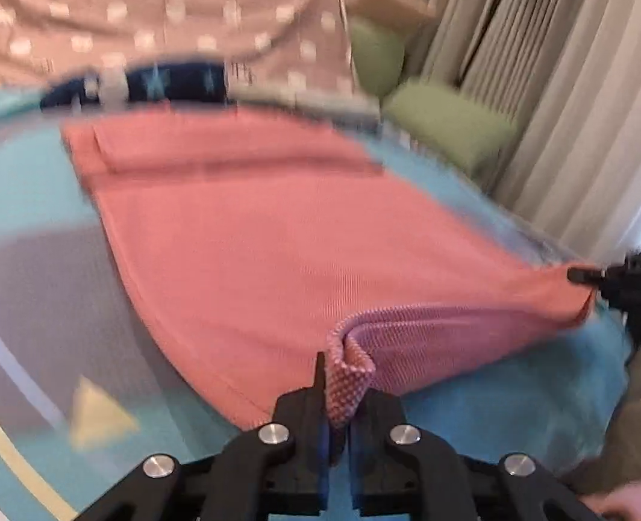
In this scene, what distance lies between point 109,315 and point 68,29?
1121 millimetres

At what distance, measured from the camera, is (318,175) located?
0.412 m

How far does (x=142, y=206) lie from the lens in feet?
0.875

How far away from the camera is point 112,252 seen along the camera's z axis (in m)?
0.226

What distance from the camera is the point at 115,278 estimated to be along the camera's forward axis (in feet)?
0.686

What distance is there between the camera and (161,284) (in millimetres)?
192

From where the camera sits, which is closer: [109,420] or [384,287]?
[109,420]

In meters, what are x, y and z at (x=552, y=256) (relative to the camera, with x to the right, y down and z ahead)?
(0.491, -0.011, 0.675)

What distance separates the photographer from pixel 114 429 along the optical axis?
0.443 feet

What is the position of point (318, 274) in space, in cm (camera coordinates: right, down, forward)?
(-0.1, 0.9, 23.5)

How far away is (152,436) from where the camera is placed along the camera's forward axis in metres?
0.139

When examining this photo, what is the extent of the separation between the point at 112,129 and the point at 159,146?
0.082 m

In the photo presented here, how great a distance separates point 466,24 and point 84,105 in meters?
1.586

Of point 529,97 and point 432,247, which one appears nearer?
point 432,247

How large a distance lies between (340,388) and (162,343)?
11.8cm

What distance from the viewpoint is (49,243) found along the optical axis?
0.215 metres

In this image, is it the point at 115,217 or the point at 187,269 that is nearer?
the point at 187,269

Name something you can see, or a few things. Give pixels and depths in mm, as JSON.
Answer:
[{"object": "pink garment", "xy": [274, 246], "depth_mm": 252}]
